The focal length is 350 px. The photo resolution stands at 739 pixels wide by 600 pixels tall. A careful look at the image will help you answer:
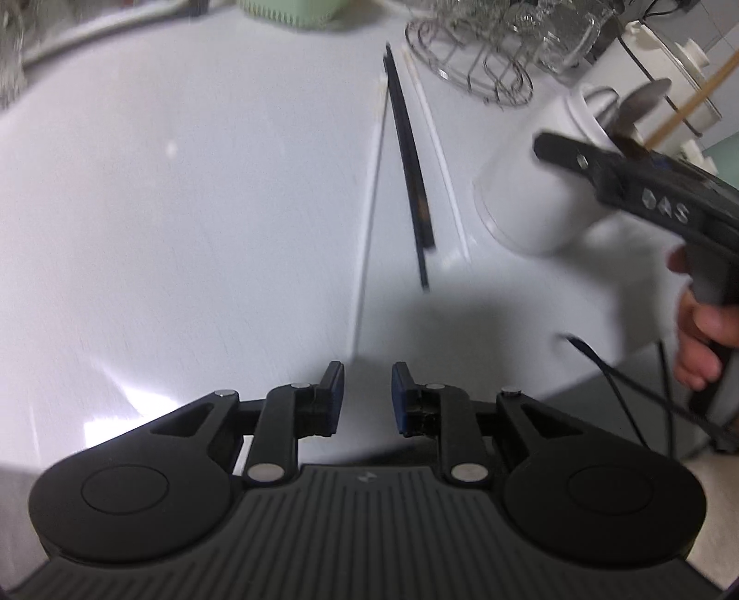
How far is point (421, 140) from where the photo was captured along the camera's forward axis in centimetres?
26.5

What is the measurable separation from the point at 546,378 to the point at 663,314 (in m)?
0.232

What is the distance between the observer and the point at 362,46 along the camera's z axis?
29.2 cm

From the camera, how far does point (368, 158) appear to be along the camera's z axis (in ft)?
0.802

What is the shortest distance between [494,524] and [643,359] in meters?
0.346

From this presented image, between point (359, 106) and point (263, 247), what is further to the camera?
point (359, 106)

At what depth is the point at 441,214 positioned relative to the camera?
0.246m

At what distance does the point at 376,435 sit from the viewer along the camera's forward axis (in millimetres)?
188

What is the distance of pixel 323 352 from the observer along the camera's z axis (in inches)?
7.66

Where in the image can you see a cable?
[614,369]

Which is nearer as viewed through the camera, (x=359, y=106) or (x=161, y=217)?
(x=161, y=217)

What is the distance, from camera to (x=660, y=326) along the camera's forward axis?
29.2 centimetres

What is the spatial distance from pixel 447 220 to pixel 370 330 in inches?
4.00

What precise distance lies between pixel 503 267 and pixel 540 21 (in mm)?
321

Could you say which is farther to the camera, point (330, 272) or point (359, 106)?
point (359, 106)

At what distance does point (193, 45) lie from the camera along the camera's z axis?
0.243m

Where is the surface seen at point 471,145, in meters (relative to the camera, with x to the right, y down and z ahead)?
(0.091, -0.129, 0.280)

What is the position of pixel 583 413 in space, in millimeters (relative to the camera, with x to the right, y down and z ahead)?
(174, 100, 229)
